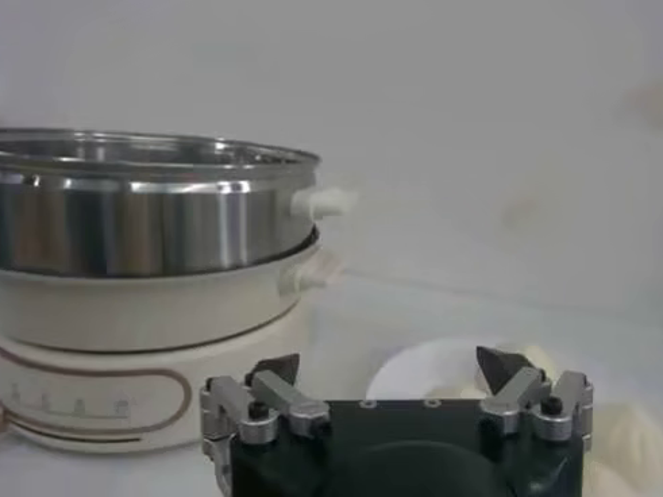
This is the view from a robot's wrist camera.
- How far into the scene is the point at (15, 84), counting from the camera? Use cm.
- Roughly 88 centimetres
- Between the point at (303, 422) and the plate near (420, 366), which is at greater depth?
- The plate near (420, 366)
- whether the point at (400, 116) is farther from the viewer than the point at (247, 355)
- Yes
- From the camera, how far is the point at (270, 108)? Use cm.
- Roughly 76 centimetres
